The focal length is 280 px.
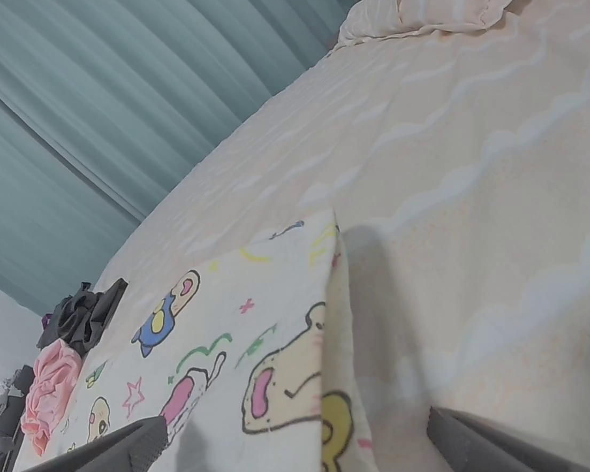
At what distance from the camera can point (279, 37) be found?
1.23 meters

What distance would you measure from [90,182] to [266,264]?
1.80m

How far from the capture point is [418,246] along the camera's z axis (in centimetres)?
11.9

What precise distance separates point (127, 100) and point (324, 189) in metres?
1.52

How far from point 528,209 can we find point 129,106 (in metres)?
1.65

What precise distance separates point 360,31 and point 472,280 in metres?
0.74

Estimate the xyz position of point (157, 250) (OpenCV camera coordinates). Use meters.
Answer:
(-0.276, 0.023, 0.522)

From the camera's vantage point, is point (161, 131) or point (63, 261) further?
point (63, 261)

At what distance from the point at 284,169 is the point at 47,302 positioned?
261.1 cm

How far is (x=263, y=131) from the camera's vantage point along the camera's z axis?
58.8 cm

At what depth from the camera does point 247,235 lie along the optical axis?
250 mm

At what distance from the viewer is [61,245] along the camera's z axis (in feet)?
5.21

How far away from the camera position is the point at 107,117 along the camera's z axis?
1.27 metres

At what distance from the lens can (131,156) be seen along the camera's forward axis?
1401 mm

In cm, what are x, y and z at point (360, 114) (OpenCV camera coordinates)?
(6.6, -12.5, 27.4)

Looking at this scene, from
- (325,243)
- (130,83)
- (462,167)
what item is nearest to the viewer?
(325,243)

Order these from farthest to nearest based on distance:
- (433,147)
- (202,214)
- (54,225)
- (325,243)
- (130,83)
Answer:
(54,225)
(130,83)
(202,214)
(433,147)
(325,243)

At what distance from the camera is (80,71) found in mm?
1115

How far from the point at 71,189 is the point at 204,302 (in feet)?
6.13

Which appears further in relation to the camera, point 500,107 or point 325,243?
point 500,107

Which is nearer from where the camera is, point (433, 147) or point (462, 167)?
point (462, 167)

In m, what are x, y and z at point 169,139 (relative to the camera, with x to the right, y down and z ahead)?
(-0.658, -0.531, 1.393)

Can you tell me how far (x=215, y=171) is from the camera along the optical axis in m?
0.66
